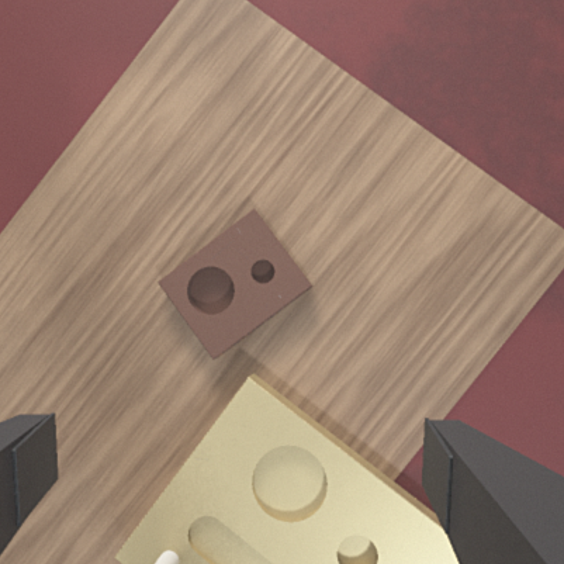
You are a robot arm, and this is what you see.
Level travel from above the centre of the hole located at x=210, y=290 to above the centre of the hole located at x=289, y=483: 10 centimeters
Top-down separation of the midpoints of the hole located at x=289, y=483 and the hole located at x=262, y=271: 11 centimeters
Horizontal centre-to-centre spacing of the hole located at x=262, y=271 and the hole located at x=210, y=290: 3 centimeters
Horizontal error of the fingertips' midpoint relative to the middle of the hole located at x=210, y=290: 6 centimeters
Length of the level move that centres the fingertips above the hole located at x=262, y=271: 5 centimeters
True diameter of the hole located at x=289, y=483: 4 centimeters
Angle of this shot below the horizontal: 84 deg
